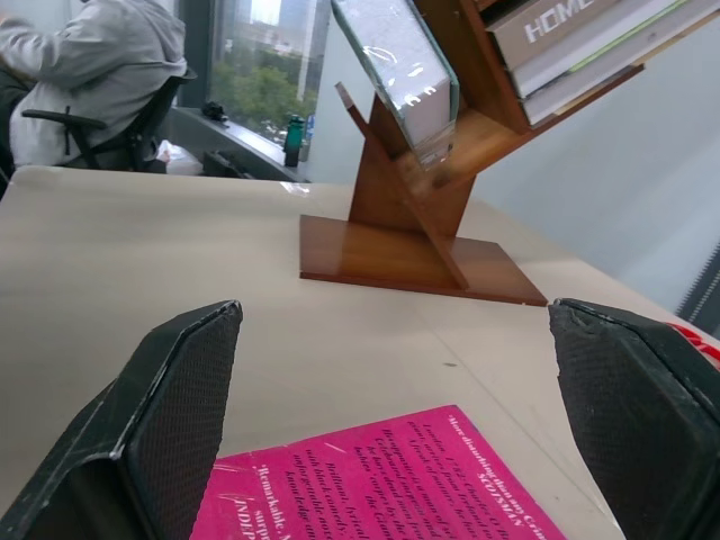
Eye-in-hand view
(1) Are the camera and the surface at column 618, row 332 separated by more than 3 cm? Return a boolean.
Solution: true
(2) So how far away from us is the surface at column 141, row 518 in this picture? Tell me briefly.
Solution: Close to 6.0 cm.
(3) Now determine: the surface at column 464, row 449 or the surface at column 186, row 520, which is farther from the camera? Tell me briefly.
Solution: Probably the surface at column 464, row 449.
(4) Camera distance of the surface at column 595, row 422? Answer in a sentence.
Solution: I'd say 8.1 cm.
(5) From the camera, how far is the surface at column 351, row 489? Answer in a sentence.
Solution: Its depth is about 21.4 cm.
(6) What's the camera depth reading for the surface at column 385, row 523? Answer in a sentence.
Solution: Its depth is about 20.0 cm.
(7) Work out how far the surface at column 186, row 520 is from the surface at column 141, row 518. Tell me briefly.
Solution: Roughly 1.2 cm.
(8) Give an estimate of the distance between the surface at column 464, row 449 and the surface at column 618, row 332. Tell me briefly.
Solution: 20.1 cm
